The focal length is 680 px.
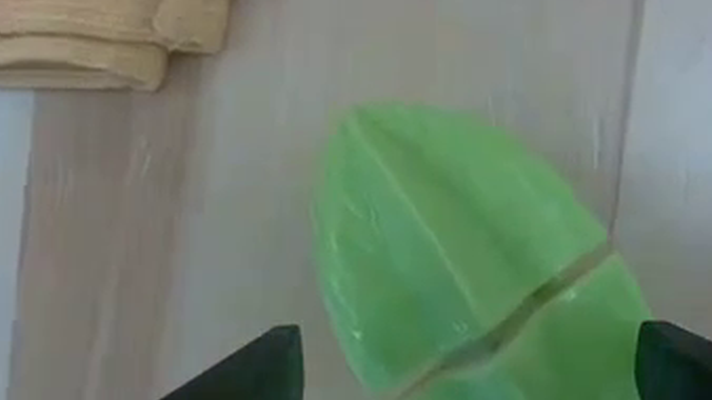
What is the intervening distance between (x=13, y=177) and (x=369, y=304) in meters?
0.097

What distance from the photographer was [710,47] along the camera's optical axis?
0.137 m

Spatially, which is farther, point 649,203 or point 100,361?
point 100,361

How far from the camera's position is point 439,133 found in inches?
4.73

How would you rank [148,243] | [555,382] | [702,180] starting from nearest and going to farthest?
[555,382] → [702,180] → [148,243]

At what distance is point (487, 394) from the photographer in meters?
0.108

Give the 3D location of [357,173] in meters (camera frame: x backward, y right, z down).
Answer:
(-0.118, 0.000, -0.004)

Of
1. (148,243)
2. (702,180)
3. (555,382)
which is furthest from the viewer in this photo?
(148,243)

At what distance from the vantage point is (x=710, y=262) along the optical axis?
0.136 metres

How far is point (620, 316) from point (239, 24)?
0.101m

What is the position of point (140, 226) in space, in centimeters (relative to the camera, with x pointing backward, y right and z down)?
(-15.9, -4.8, 0.6)

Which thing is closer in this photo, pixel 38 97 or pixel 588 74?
pixel 588 74

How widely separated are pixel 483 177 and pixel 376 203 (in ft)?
0.061

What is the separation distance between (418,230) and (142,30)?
7.6cm

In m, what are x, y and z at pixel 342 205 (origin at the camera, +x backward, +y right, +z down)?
(-0.119, -0.002, 0.001)

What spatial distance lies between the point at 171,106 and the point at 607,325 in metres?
0.104

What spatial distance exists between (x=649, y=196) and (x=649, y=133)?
13 mm

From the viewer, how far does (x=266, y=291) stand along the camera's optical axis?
0.503ft

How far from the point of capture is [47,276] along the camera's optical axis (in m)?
0.163

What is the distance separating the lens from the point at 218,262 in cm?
15.5

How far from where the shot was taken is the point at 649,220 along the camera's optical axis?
0.455 feet

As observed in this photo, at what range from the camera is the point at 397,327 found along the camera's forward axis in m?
0.114

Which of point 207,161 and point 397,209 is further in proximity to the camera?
point 207,161
